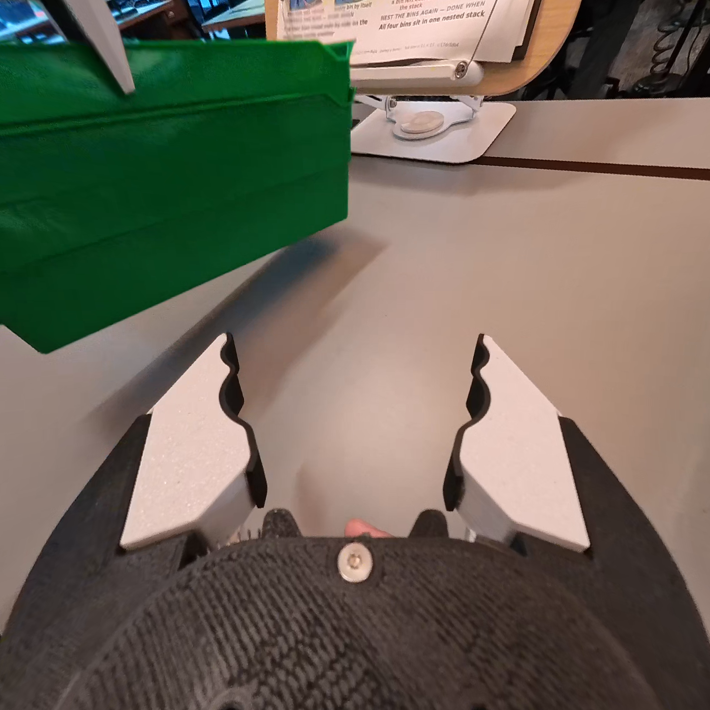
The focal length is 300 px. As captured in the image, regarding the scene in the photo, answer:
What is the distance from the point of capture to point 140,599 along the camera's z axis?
0.159 ft

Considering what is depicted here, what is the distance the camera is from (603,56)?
124.1 cm

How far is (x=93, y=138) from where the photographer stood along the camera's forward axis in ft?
0.489

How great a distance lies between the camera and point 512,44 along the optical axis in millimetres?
255

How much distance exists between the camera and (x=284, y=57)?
195 mm

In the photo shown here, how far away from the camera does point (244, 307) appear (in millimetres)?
311

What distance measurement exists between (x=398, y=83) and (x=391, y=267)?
0.191m

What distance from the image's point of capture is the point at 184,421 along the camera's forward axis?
81 mm

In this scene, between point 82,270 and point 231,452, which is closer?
point 231,452

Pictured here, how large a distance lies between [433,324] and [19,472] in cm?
37.1

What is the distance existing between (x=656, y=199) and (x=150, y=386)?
0.506m

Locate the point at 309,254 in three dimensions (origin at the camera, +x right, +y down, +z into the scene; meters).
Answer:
(-0.052, -0.115, 0.339)

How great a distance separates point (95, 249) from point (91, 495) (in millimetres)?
169

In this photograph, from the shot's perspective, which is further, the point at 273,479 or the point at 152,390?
the point at 152,390

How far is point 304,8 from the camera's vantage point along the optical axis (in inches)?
13.10

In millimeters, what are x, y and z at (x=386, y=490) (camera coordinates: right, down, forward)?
(20, 87, 190)

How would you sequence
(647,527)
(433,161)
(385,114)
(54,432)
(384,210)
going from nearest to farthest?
1. (647,527)
2. (54,432)
3. (384,210)
4. (433,161)
5. (385,114)

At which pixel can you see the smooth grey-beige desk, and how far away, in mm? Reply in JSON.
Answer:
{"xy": [480, 269], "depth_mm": 277}
